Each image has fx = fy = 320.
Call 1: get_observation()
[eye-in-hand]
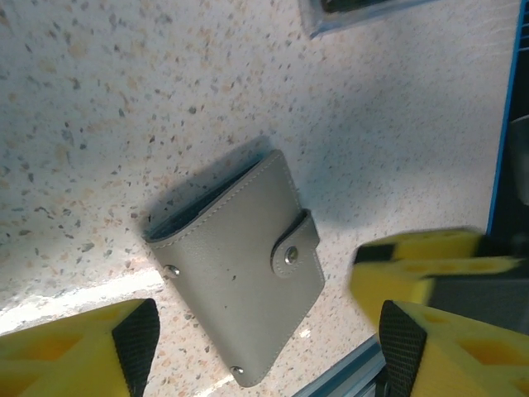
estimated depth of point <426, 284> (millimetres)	117
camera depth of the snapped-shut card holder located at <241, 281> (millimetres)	153
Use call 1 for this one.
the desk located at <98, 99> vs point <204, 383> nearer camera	desk located at <98, 99>
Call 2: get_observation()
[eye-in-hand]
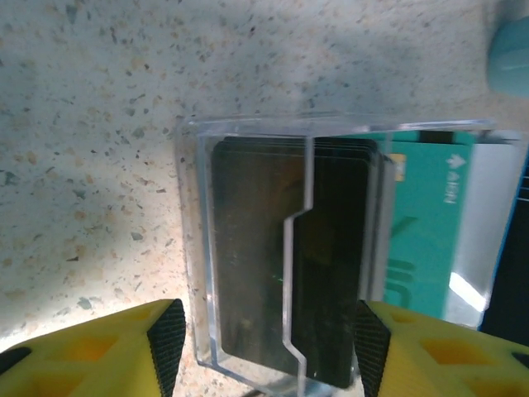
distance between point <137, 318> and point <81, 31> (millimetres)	79
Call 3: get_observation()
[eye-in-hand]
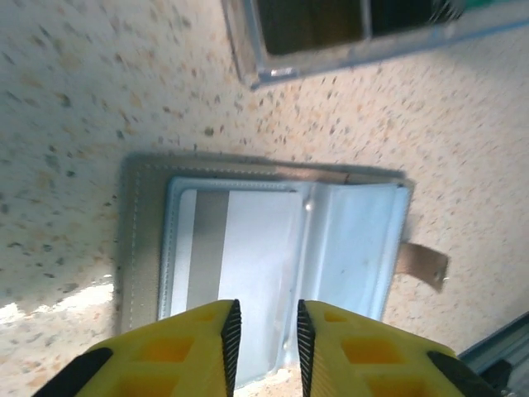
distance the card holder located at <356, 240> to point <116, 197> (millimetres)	113
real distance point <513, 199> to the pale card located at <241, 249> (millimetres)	296
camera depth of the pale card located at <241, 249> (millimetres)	126
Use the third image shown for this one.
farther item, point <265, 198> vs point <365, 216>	point <365, 216>
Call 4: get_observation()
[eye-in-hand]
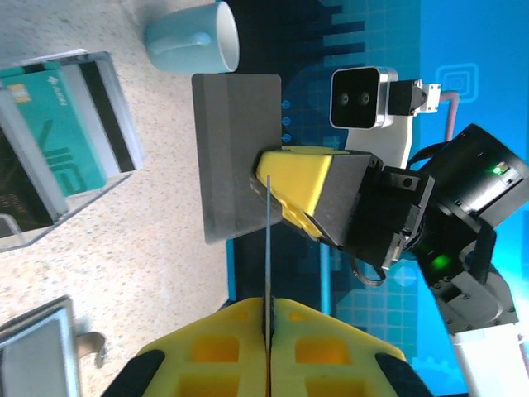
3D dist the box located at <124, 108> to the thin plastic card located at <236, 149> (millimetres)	129
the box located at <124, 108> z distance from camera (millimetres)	246
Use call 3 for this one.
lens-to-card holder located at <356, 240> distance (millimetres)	163
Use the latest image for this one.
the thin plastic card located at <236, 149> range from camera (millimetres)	168
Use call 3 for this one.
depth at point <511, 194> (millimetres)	290
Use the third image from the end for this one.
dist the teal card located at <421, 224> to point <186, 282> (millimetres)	98
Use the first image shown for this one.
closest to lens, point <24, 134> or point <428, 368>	point <428, 368>
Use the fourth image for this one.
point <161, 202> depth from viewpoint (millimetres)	448
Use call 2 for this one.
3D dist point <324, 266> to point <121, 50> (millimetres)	91
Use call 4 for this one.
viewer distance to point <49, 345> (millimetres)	257
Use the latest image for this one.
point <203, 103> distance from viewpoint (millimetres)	151
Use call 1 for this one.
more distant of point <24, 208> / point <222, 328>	point <222, 328>
